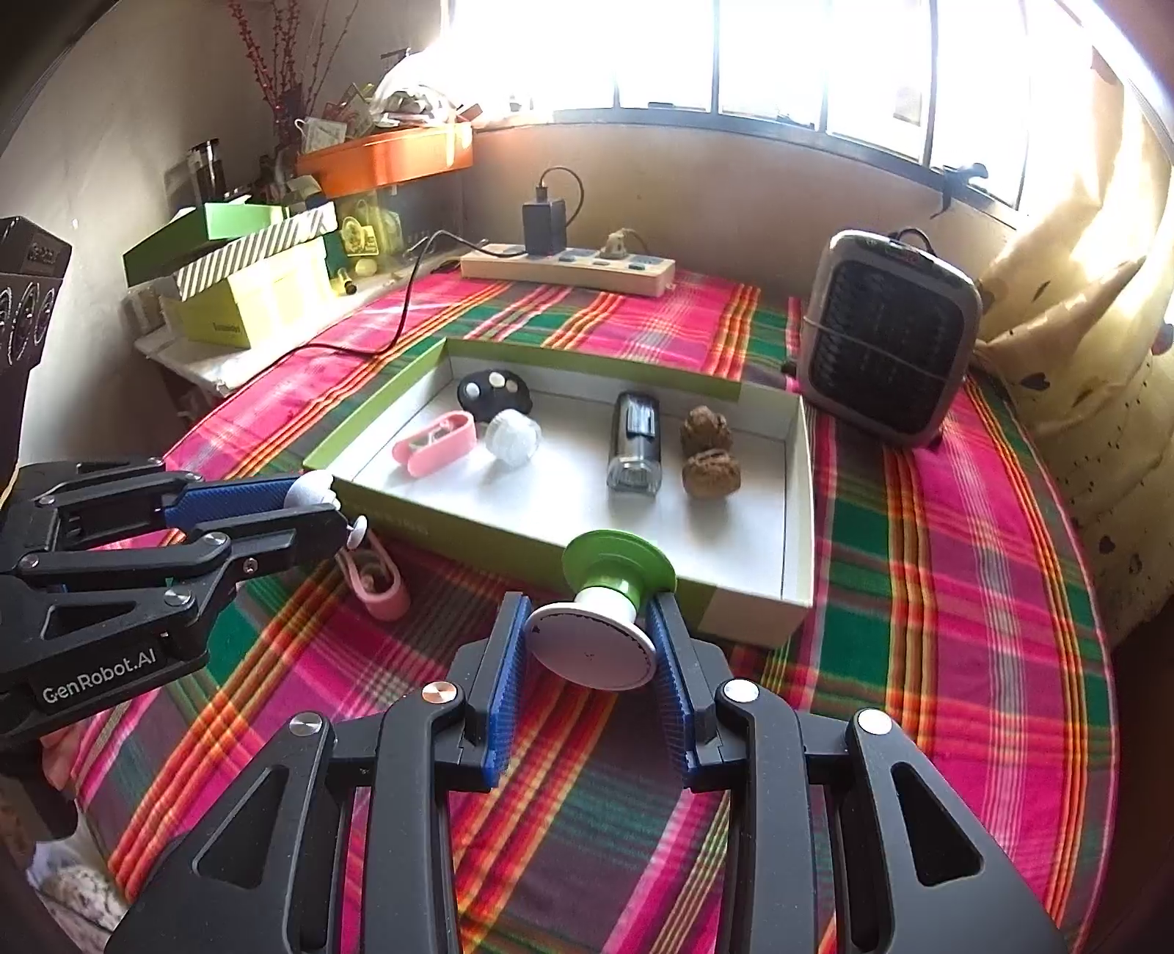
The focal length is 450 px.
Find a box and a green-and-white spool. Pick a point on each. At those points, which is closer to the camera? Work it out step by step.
Box: pixel (743, 551), depth ~ 20.4 cm
Green-and-white spool: pixel (588, 641), depth ~ 10.3 cm
Depths: 10.3 < 20.4
Closer: green-and-white spool
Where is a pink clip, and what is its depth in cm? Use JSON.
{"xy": [450, 435], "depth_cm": 24.1}
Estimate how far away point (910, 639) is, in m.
0.164
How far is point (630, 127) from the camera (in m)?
0.454
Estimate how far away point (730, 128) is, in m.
0.403
